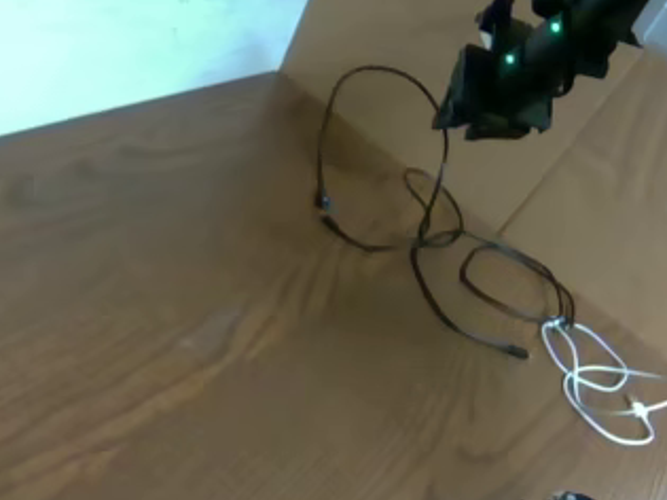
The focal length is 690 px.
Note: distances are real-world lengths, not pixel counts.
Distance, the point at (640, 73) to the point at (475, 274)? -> Between the point at (640, 73) and the point at (475, 274), the distance is 28.5cm.
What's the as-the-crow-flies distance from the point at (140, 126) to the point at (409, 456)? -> The point at (140, 126) and the point at (409, 456) are 47.9cm apart.
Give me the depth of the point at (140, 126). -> Along the camera's viewing axis, the point at (140, 126) is 80.0cm out.
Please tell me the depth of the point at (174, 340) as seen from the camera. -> The photo places the point at (174, 340) at a depth of 57.9cm.
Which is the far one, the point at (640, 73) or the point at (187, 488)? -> Of the two, the point at (640, 73) and the point at (187, 488), the farther is the point at (640, 73).
